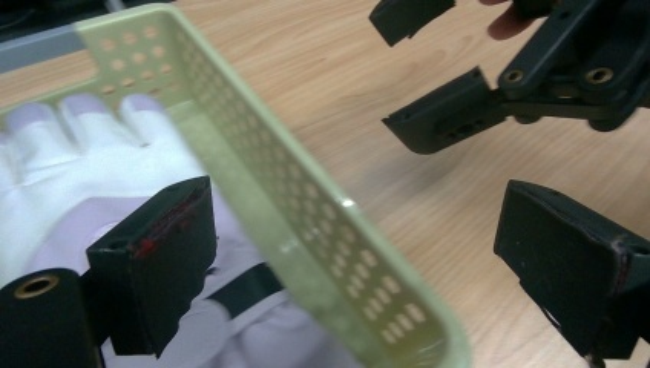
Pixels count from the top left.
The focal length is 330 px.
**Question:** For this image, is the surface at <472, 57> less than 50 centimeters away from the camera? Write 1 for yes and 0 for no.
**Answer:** 1

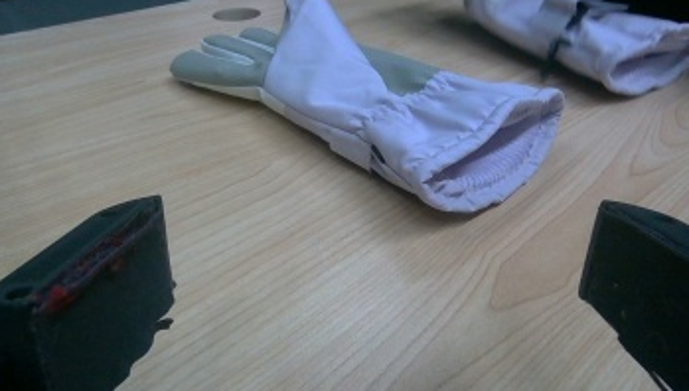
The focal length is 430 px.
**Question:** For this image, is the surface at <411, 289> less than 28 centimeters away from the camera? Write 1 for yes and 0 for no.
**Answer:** 1

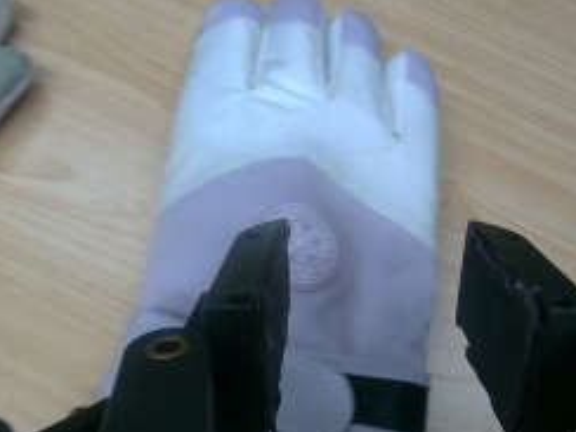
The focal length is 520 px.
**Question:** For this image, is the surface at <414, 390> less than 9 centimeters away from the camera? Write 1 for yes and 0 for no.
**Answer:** 0

